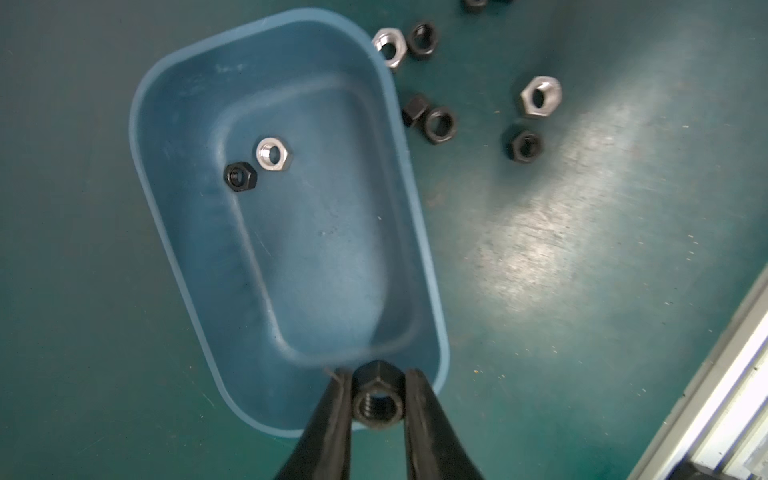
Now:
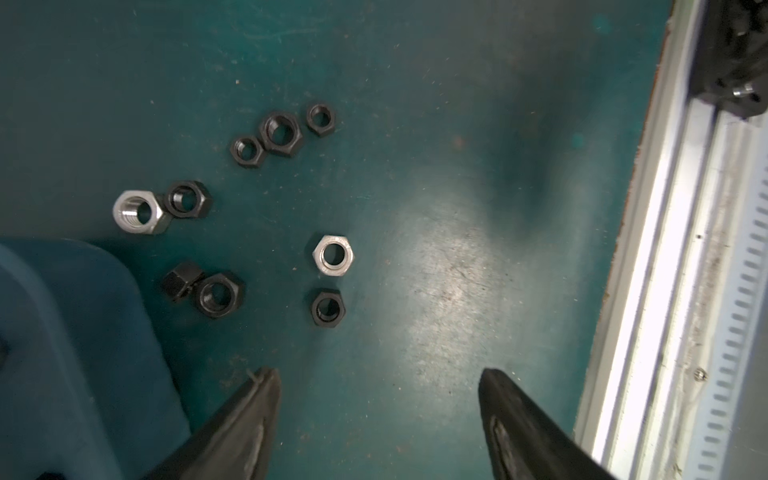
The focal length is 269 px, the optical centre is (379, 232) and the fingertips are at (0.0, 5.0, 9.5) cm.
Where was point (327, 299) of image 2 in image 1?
[528, 138]
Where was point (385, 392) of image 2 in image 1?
[559, 232]
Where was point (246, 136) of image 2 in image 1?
out of view
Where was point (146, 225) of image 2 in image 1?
[391, 60]
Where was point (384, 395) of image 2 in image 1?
[558, 235]
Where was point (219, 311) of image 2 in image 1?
[440, 137]
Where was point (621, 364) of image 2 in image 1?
out of view
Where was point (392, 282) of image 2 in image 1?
[584, 132]
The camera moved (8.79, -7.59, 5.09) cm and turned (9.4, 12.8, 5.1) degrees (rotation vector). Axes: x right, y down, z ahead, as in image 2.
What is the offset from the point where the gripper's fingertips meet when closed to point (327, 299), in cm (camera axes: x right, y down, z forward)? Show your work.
Match in image 1: (528, 138)
Lens distortion: small
With the camera's turn undone = (528, 138) rotated by (-9.4, -12.8, -5.1) degrees = (447, 182)
Shift in x = 447 − 327 = 120 px
Pixels from centre = 447 − 379 = 68 px
Depth = (focal length × move right − pixels from centre × move ahead) / shift = (269 × 8.79 − 68 × 5.09) / 120 = (2364.51 − 346.12) / 120 = 2018.39 / 120 = 16.8 cm
Right of the camera ≈ -3.3 cm
Down from the camera ≈ 3.9 cm
Offset = (right, down, depth) − fingertips = (-3.3, 3.9, 16.8) − (0.0, 5.0, 9.5) = (-3.3, -1.1, 7.3) cm
Would closing now pinch that exact spot? no
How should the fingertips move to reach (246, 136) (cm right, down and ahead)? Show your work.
Match in image 1: out of view, so can't triangulate
Depth by eye ≈ 15.8 cm
Right of the camera ≈ -7.8 cm
Down from the camera ≈ -5.3 cm
Offset = (right, down, depth) − fingertips = (-7.8, -5.3, 15.8) − (0.0, 5.0, 9.5) = (-7.8, -10.3, 6.3) cm
Would closing now pinch that exact spot? no
